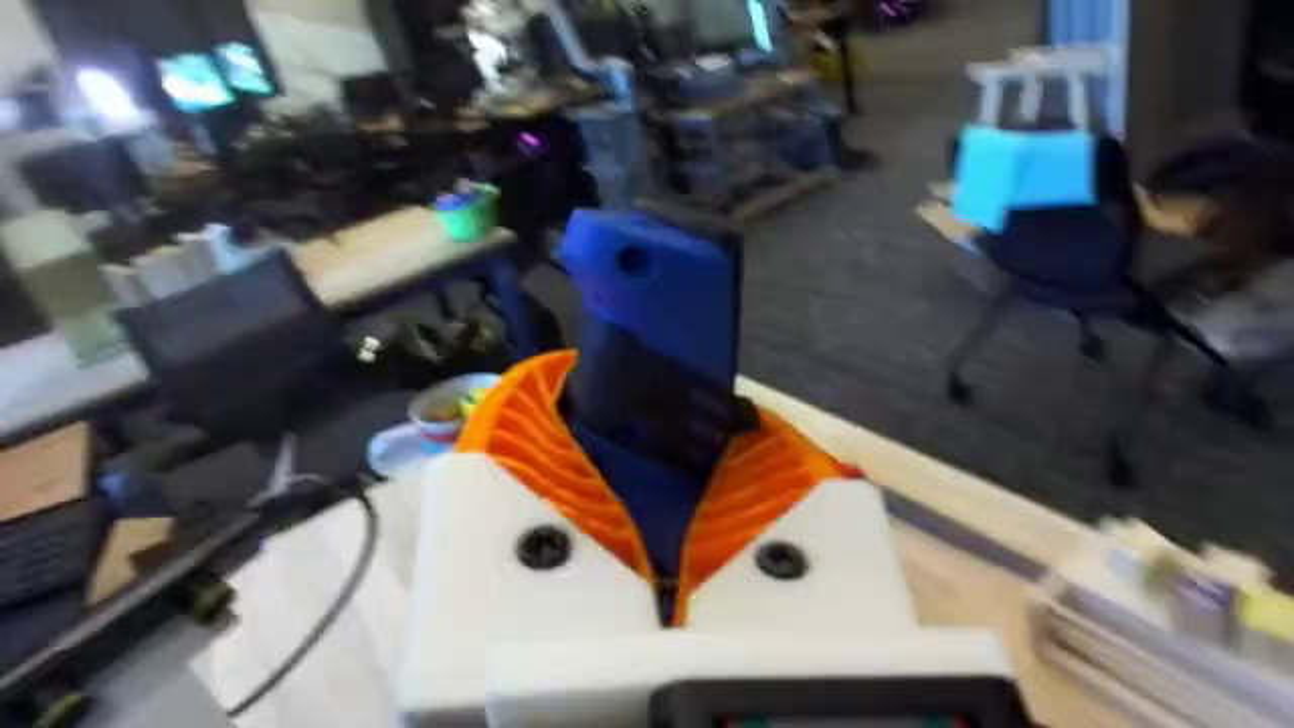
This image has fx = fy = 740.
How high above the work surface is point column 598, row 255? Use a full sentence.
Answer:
Point column 598, row 255 is 438 mm above the work surface.
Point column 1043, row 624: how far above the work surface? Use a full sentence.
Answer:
Point column 1043, row 624 is 24 mm above the work surface.
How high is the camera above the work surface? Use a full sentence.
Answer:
The camera is 471 mm above the work surface.
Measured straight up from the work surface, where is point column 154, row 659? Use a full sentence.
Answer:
Point column 154, row 659 is 274 mm above the work surface.
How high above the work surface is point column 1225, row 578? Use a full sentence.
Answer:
Relative to the work surface, the height of point column 1225, row 578 is 80 mm.
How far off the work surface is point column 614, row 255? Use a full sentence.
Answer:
Point column 614, row 255 is 437 mm above the work surface.
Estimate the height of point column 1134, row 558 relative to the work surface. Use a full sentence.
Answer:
Relative to the work surface, the height of point column 1134, row 558 is 76 mm.
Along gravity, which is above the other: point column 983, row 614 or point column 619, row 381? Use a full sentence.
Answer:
The one that's higher is point column 619, row 381.
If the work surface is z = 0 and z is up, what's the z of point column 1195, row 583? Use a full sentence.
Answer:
Point column 1195, row 583 is 79 mm above the work surface.
